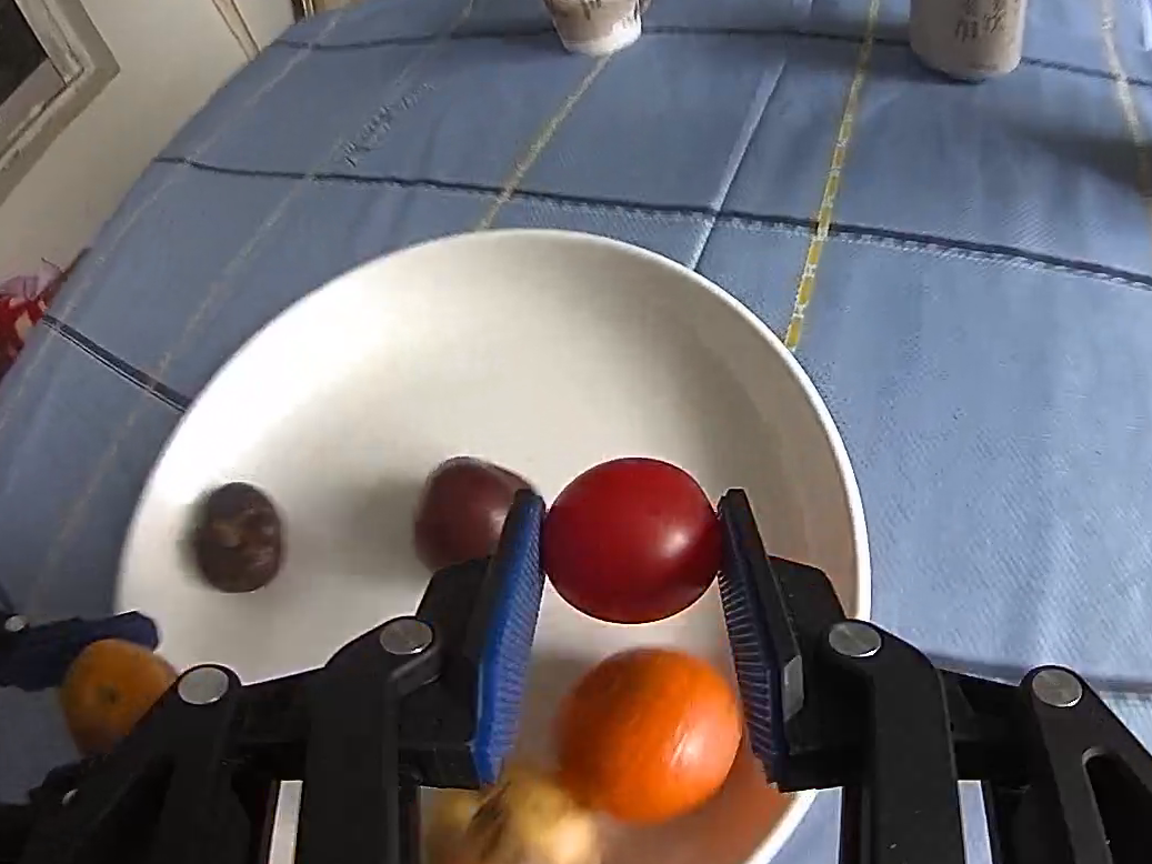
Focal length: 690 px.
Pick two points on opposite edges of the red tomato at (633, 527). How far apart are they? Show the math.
True size ≈ 3.0 cm
Endpoints: (633, 456), (633, 623)
Size in pixels = 623 − 456 = 167 px
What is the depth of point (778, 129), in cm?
32.2
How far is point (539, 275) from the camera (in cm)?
25.2
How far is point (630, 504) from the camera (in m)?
0.113
